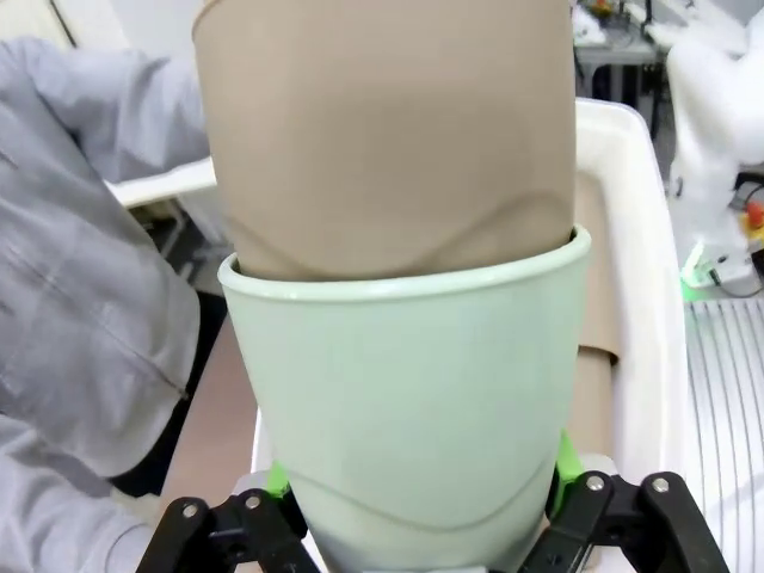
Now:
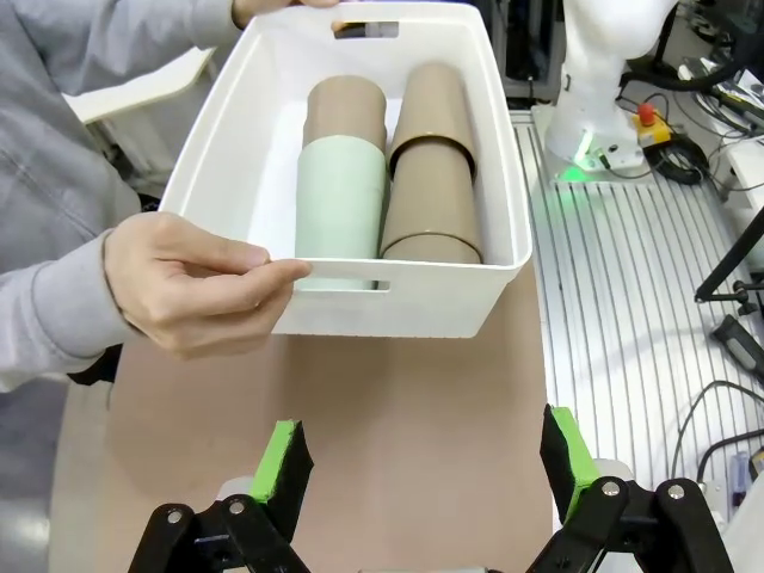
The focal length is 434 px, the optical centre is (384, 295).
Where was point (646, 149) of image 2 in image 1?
[754, 255]
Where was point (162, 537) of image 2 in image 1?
on the gripper
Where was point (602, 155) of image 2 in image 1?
[712, 269]
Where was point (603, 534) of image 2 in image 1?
on the gripper
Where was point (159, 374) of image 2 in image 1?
hidden
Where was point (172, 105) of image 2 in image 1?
hidden
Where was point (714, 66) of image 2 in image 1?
out of view
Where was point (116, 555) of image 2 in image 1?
out of view
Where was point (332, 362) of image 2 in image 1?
hidden
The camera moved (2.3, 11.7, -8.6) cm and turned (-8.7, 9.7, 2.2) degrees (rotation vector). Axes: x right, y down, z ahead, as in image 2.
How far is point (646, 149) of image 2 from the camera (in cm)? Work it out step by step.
Match in image 1: (754, 255)
Lens distortion: too large to triangulate
Estimated depth: about 80.2 cm
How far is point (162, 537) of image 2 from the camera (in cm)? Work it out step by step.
Match in image 1: it moves with the camera, so can't triangulate
Estimated depth: about 7.9 cm
